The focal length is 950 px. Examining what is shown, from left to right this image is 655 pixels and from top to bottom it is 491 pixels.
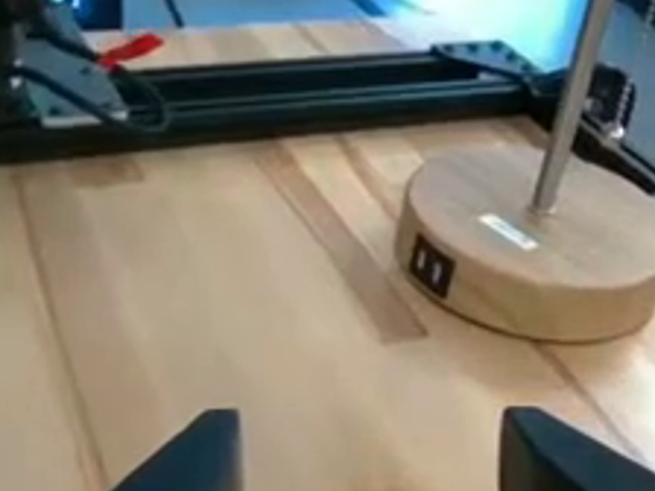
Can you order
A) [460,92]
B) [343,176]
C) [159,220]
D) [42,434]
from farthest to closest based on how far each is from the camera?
[460,92], [343,176], [159,220], [42,434]

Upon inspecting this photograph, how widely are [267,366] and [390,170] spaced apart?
201mm

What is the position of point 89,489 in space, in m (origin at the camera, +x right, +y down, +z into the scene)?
(-0.088, 0.090, 0.346)

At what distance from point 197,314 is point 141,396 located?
0.061m

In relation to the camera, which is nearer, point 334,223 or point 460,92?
point 334,223

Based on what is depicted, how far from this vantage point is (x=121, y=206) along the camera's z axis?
0.515 m

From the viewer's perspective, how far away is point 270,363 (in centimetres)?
41.8

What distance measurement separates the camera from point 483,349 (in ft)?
1.461

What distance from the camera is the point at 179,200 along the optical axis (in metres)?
0.524

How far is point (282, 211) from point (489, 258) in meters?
0.130

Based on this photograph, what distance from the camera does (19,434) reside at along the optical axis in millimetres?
365

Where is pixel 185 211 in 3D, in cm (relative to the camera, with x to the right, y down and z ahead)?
(-7.7, -1.8, 51.6)

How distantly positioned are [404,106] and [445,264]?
0.639ft

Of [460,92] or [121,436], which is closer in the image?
[121,436]

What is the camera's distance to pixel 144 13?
300.8cm

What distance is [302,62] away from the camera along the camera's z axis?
65.3cm

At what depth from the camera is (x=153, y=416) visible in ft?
1.256

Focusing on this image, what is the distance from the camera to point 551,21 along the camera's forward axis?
3.349 metres

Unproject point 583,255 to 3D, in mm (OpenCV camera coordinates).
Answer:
(122, 5, 460)

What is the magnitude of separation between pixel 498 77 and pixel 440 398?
0.320 metres

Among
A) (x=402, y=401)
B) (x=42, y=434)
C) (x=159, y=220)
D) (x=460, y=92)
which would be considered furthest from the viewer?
(x=460, y=92)
